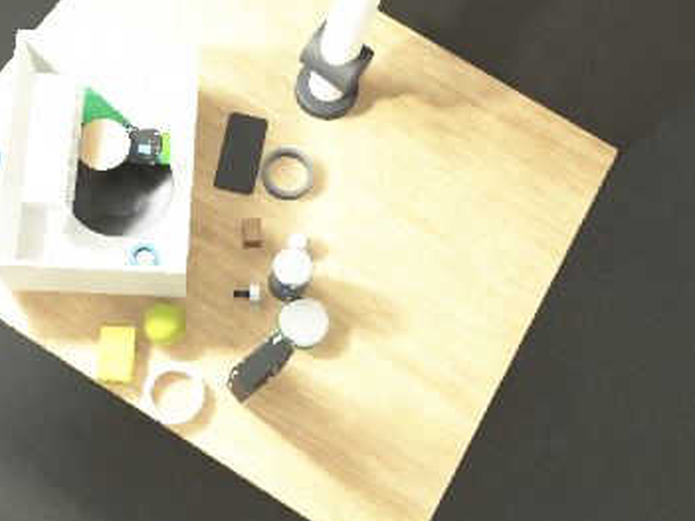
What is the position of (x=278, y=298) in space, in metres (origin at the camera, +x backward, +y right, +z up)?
(-1.536, -0.121, -0.064)

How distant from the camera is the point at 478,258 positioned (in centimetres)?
163.1

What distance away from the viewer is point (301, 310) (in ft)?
4.970

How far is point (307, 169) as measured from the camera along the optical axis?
5.261ft

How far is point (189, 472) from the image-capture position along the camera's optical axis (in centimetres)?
224.3

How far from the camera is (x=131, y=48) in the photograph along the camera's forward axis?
1468 mm

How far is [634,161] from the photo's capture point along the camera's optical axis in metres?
2.685

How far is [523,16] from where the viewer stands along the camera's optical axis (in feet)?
5.029

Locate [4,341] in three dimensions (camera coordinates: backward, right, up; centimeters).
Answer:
(-224.4, -87.8, -20.8)

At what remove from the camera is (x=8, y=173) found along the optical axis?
1390 mm

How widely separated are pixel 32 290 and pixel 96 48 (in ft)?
1.390

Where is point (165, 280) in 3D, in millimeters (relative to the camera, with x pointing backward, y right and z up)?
(-1407, -291, -31)

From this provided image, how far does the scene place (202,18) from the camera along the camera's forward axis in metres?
1.664
